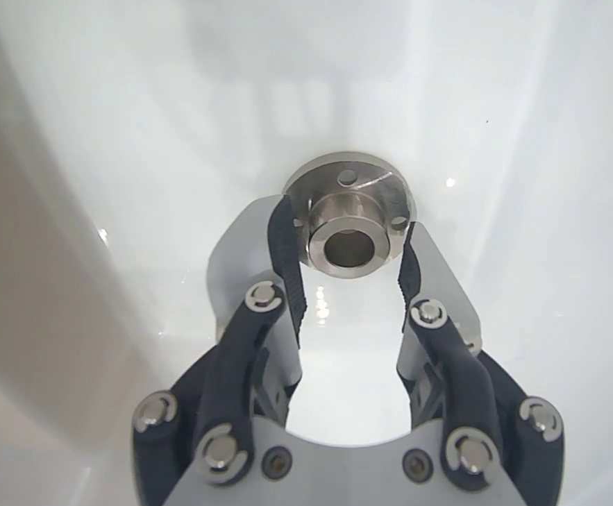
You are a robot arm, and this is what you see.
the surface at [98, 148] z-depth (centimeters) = 12.3
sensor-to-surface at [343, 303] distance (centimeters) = 17.3
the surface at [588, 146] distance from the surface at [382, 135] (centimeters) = 8.5
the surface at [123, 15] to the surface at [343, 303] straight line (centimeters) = 14.3
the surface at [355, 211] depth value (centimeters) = 11.9
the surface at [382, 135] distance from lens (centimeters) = 11.4
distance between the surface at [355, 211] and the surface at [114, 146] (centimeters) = 9.0
